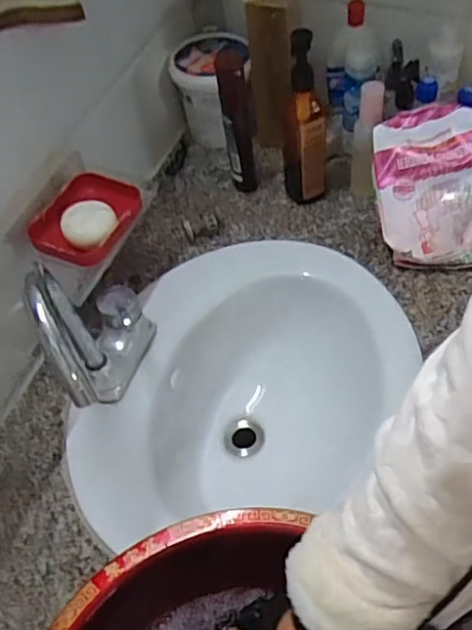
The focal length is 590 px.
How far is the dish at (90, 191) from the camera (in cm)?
72.5
